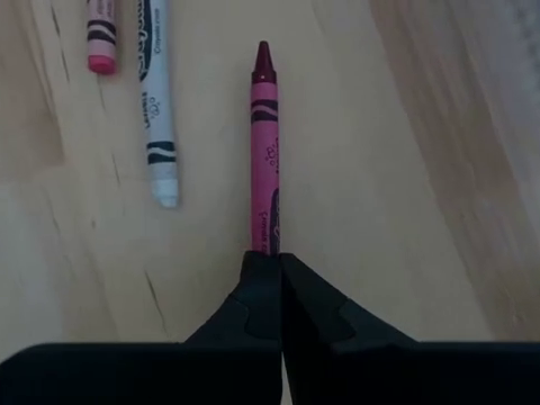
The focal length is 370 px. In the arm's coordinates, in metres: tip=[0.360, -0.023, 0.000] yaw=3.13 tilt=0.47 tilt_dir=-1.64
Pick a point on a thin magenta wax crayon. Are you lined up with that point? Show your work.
Thin magenta wax crayon: at (264, 147)
Where the gripper would land: (277, 265)
Offset right in the picture ~ -0.004 m
Offset up in the picture ~ 0.035 m
Picture right, in the arm's axes = (cos(yaw), sin(yaw)) = (cos(3.13), sin(3.13)) = (-1.000, 0.012)
Picture up, in the arm's axes = (-sin(yaw), cos(yaw)) = (-0.012, -1.000)
Move = offset right * picture right + offset up * picture up = -0.004 * (-1.000, 0.012) + 0.035 * (-0.012, -1.000) = (0.004, -0.035) m
Goal = tip + move = (0.360, -0.023) + (0.004, -0.035) = (0.364, -0.058) m
Length of the move = sqrt(0.004**2 + (-0.035)**2) = 0.035 m
Lined up (within 0.02 m)? 0.035 >= 0.02, so no
